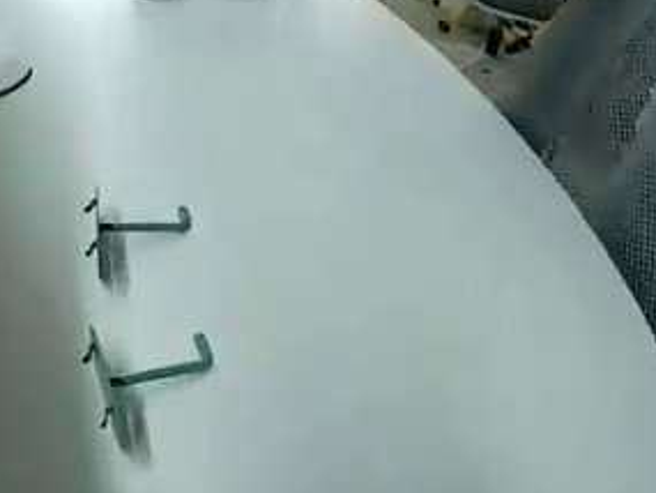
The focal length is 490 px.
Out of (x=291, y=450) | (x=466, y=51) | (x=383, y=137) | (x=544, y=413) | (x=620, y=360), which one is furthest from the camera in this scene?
(x=466, y=51)

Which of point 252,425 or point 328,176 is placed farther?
point 328,176

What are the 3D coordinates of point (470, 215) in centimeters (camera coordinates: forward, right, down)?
(24.0, 7.2, -1.8)

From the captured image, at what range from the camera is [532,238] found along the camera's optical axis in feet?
0.783

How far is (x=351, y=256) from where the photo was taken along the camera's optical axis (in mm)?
211

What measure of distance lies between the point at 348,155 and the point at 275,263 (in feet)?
0.274

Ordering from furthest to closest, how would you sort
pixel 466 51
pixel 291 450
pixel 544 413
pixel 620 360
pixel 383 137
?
pixel 466 51, pixel 383 137, pixel 620 360, pixel 544 413, pixel 291 450

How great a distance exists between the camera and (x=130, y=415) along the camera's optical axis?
0.497 ft

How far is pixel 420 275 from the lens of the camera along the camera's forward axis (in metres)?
0.210

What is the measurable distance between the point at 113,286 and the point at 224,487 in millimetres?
95

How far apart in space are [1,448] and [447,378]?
0.562ft

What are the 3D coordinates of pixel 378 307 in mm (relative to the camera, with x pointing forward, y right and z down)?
(196, 21, 24)

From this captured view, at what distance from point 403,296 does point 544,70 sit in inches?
8.15

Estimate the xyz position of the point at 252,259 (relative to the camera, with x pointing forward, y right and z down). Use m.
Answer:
(0.203, -0.032, 0.005)

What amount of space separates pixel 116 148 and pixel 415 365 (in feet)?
0.610

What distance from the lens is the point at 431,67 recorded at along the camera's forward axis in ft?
1.111

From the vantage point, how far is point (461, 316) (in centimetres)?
20.0

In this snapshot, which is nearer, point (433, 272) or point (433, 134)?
point (433, 272)

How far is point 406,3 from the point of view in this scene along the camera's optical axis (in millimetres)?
2178

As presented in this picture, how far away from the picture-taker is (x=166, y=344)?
0.172 meters

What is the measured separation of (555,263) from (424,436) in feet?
0.399

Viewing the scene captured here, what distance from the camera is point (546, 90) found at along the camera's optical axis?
0.294m

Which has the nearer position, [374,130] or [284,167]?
[284,167]
